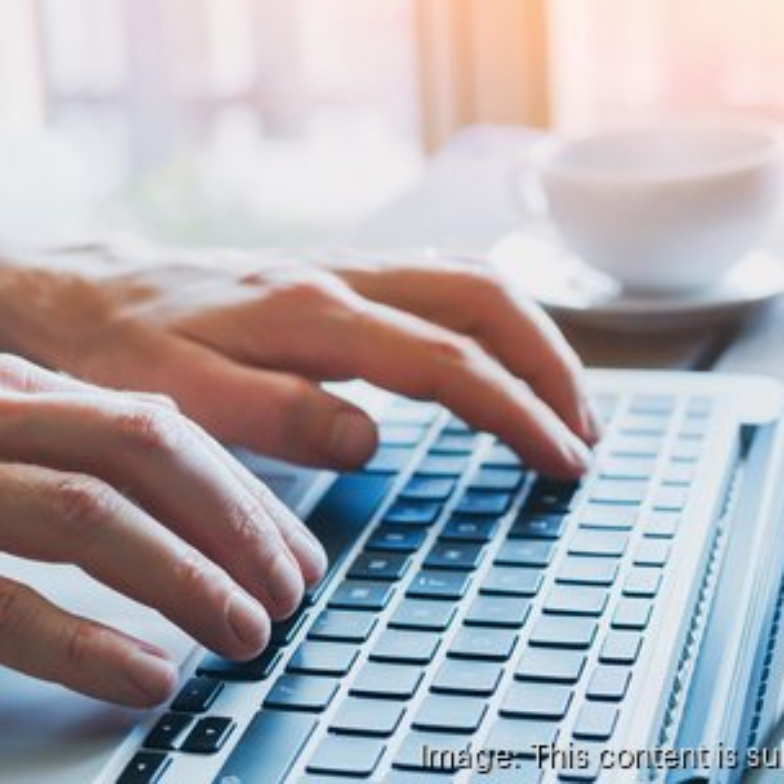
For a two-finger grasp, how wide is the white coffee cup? 99 millimeters
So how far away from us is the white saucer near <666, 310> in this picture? 1107 millimeters
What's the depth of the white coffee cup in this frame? 1116 millimeters
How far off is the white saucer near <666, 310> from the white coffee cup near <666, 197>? 48 millimeters
